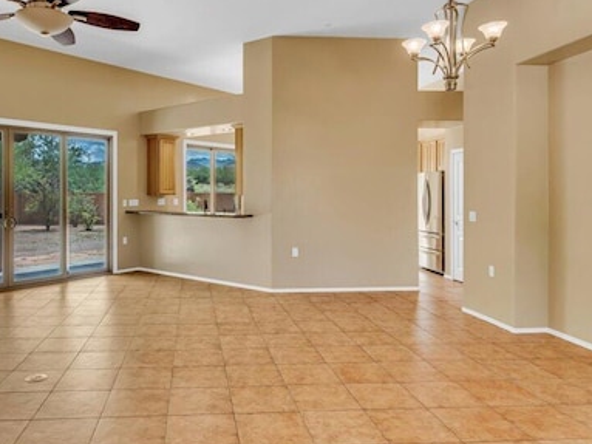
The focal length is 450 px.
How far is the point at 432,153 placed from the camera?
8306mm

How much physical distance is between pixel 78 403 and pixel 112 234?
15.5ft

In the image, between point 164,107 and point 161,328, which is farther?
point 164,107

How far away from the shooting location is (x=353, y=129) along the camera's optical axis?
6317mm

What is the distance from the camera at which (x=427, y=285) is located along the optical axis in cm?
712

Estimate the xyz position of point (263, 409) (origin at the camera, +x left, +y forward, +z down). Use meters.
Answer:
(0.23, 2.93, 1.20)

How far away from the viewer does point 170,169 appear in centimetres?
787

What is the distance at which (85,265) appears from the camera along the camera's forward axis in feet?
22.7

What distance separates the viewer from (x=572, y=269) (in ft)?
15.3

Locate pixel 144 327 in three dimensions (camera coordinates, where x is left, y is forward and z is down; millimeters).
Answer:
(1583, 4474, 1086)

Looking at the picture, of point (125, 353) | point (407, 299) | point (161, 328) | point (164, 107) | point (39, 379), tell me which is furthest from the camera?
point (164, 107)

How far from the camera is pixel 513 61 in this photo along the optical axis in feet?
15.5

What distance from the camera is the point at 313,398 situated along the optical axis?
314cm

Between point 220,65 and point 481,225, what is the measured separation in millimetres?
4825

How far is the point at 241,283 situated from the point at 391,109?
325 cm

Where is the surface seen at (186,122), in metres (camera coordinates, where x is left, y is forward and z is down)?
(1.81, 6.99, -1.61)

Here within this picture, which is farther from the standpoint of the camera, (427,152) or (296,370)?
(427,152)

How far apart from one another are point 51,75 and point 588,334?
7202 mm

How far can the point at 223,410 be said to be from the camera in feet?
9.43

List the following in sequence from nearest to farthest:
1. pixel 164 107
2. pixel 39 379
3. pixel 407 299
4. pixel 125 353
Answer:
pixel 39 379
pixel 125 353
pixel 407 299
pixel 164 107

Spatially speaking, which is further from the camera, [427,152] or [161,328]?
[427,152]

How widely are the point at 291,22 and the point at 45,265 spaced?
498cm

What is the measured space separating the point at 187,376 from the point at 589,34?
419cm
